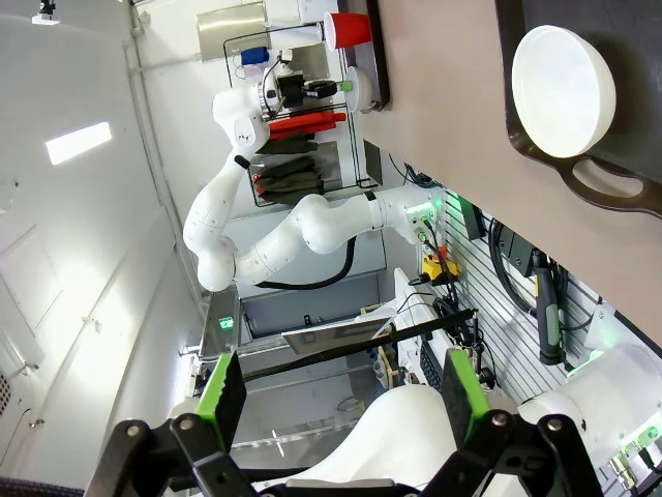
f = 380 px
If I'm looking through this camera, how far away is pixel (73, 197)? about 2.12 meters
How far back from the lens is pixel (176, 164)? about 3.82 meters
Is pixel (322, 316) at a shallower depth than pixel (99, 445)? no
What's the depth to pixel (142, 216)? about 3.21 meters
